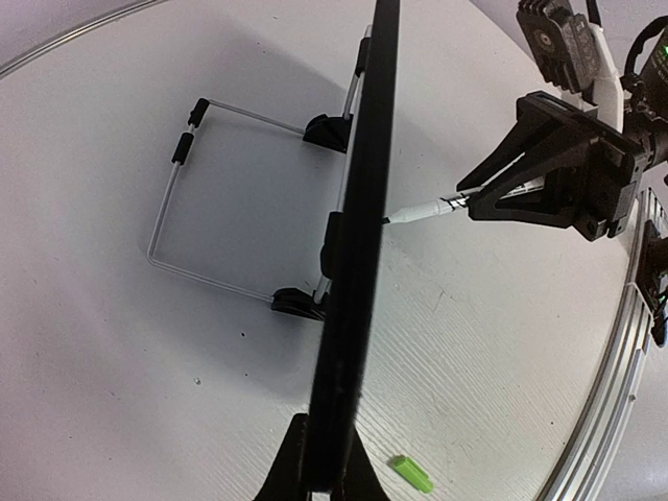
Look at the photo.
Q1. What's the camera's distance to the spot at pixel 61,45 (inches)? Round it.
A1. 11in

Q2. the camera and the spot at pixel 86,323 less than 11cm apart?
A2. no

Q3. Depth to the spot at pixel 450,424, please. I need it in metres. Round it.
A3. 0.26m

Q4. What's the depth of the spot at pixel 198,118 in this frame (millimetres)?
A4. 288mm

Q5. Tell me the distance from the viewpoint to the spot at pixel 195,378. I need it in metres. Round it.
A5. 0.22m

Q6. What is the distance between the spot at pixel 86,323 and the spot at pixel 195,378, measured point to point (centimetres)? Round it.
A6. 9cm

